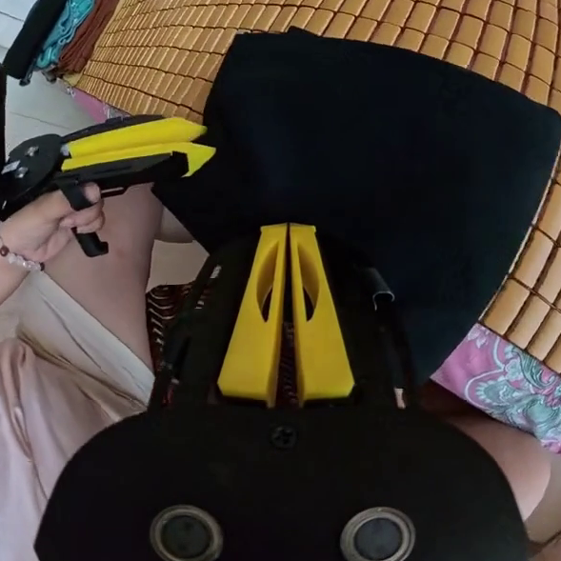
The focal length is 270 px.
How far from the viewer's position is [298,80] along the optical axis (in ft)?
0.577

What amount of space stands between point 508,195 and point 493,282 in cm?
5.6

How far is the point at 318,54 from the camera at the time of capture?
164 mm

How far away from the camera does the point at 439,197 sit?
0.149 m

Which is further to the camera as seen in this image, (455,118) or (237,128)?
(237,128)

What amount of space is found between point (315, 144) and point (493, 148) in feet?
0.419

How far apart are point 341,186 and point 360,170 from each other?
0.018 m

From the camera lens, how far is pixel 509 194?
0.125 metres

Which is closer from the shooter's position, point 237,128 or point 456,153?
point 456,153

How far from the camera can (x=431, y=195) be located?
0.497 feet

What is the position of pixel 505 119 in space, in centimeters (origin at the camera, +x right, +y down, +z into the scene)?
(14.8, -9.5, 11.4)

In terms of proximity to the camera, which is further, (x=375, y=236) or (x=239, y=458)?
(x=375, y=236)

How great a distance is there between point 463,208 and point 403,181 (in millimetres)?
44

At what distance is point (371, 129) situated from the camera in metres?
0.160

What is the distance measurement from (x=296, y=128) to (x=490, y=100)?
14.7 centimetres

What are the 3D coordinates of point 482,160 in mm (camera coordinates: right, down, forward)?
(130, -70, 129)

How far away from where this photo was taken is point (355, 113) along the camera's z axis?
0.163 meters

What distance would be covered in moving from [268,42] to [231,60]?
1.71 inches

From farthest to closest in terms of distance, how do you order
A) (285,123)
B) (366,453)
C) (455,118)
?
(285,123) > (455,118) > (366,453)

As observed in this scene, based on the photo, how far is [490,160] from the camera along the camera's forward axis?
12.6cm

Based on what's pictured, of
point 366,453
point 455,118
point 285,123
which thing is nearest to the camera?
point 366,453

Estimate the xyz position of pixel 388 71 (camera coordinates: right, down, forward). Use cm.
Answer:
(8.0, -14.6, 14.4)

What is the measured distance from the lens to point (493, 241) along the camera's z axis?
137mm
